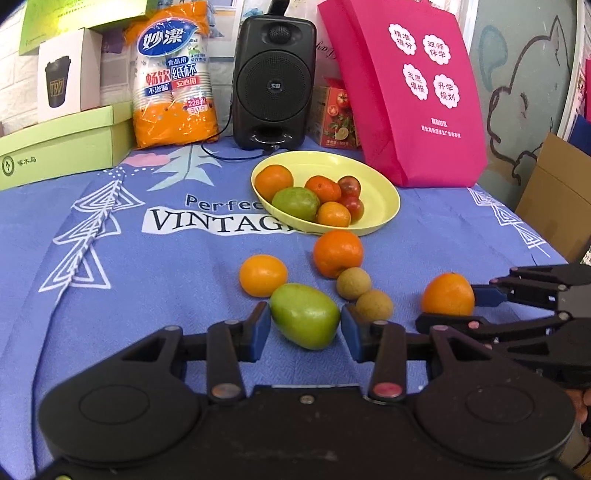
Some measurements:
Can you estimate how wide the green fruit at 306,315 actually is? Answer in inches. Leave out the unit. 1.6
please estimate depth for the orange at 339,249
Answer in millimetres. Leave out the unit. 210
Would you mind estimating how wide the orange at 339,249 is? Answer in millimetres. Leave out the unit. 41
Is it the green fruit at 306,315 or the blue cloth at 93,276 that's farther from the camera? blue cloth
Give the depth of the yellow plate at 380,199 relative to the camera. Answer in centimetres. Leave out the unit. 34.8
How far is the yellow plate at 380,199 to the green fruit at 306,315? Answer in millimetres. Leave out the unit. 248
